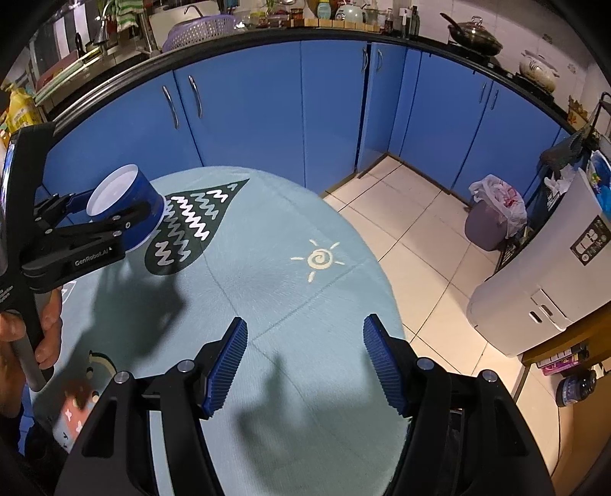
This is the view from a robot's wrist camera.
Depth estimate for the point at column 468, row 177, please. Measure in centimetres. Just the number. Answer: 98.0
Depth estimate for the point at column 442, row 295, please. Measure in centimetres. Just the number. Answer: 83.1
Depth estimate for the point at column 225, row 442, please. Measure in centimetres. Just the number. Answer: 13.3
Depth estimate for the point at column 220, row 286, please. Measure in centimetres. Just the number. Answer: 21.1
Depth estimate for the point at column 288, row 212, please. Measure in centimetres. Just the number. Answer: 26.1
